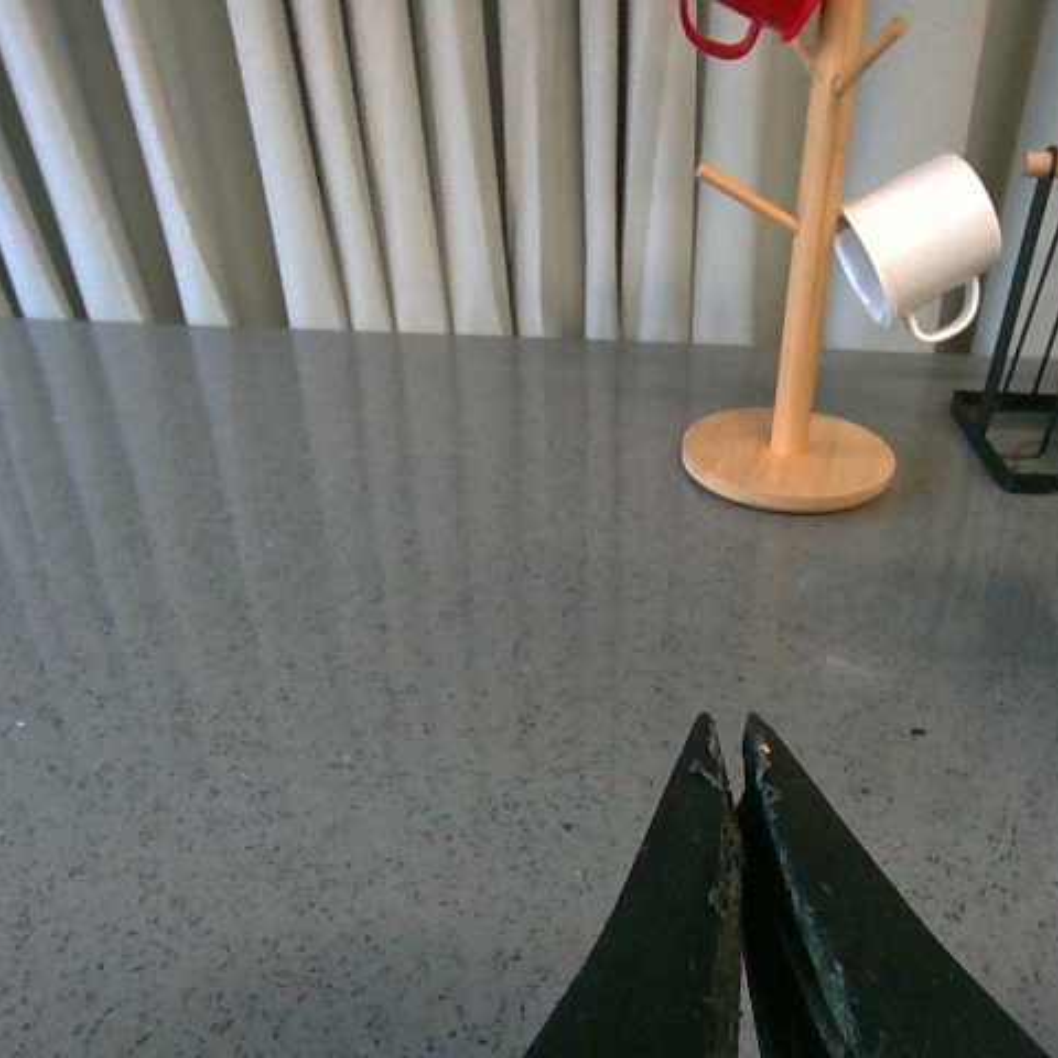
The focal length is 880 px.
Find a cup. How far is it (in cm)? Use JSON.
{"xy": [920, 241], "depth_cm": 43.1}
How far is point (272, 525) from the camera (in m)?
0.44
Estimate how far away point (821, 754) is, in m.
0.32
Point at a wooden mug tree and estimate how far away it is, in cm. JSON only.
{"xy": [787, 457], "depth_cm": 50.6}
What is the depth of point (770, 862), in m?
0.07
